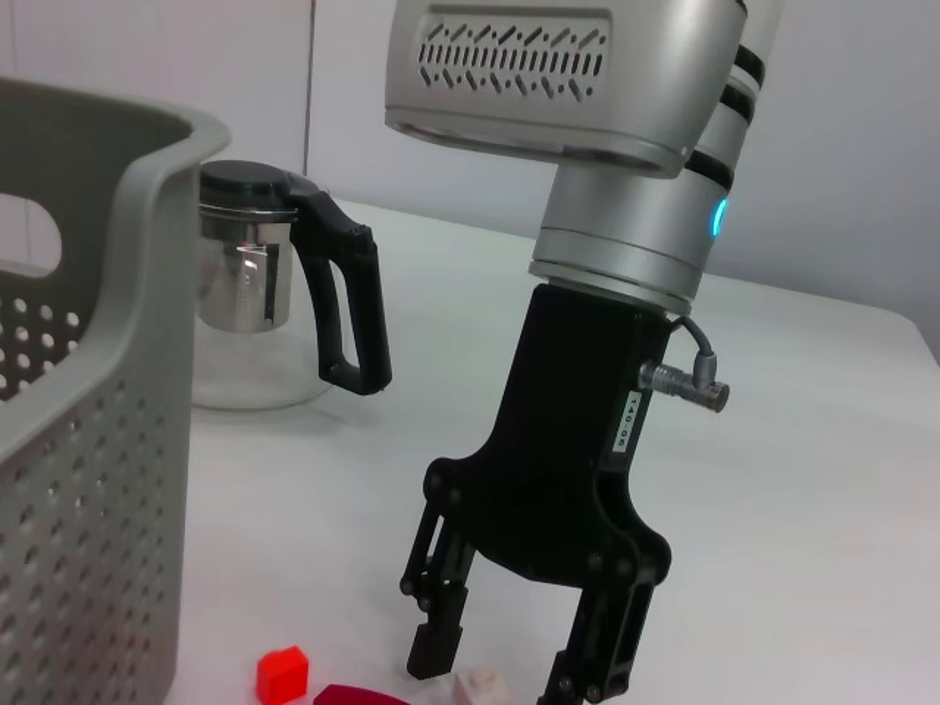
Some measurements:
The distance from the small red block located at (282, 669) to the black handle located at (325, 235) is 22.6 centimetres.
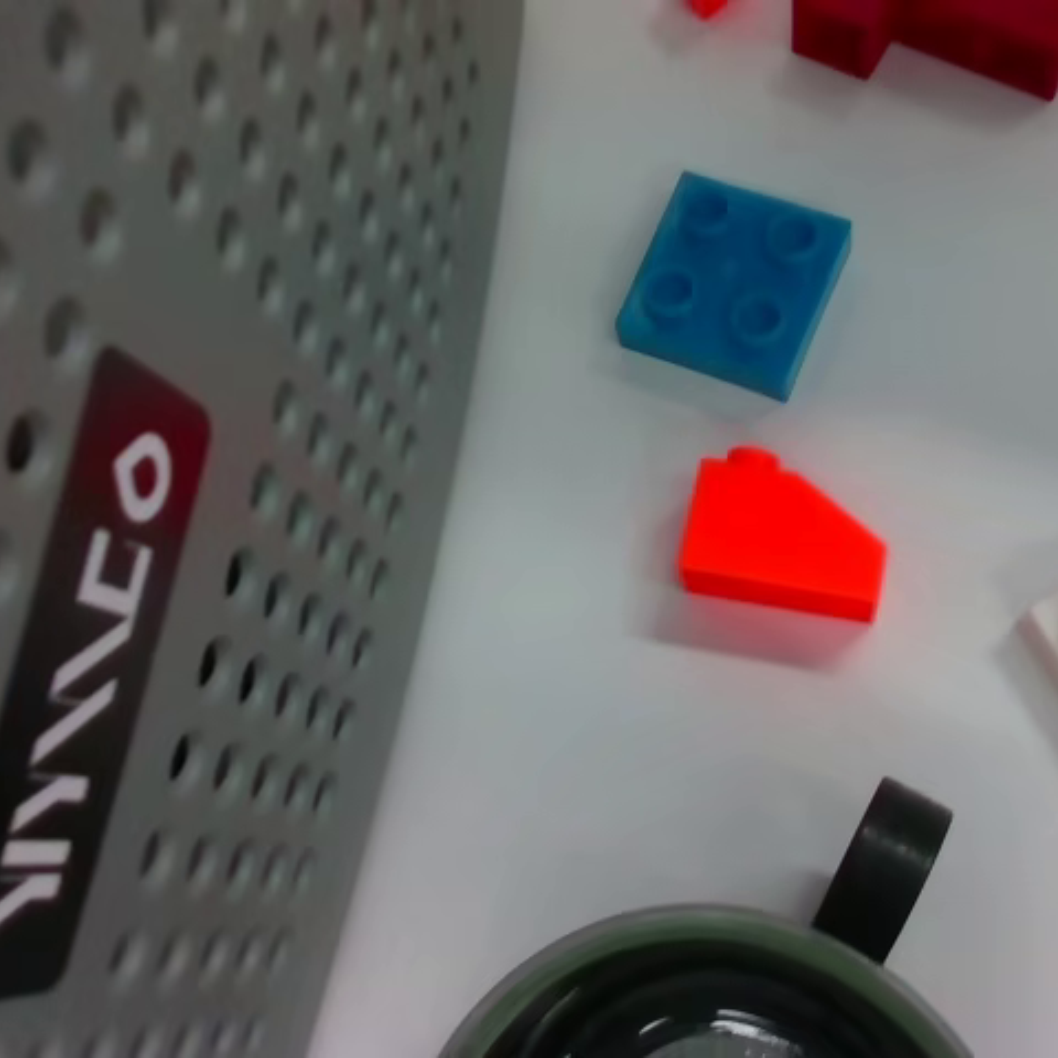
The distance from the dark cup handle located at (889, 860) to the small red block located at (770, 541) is 5.7 centimetres.
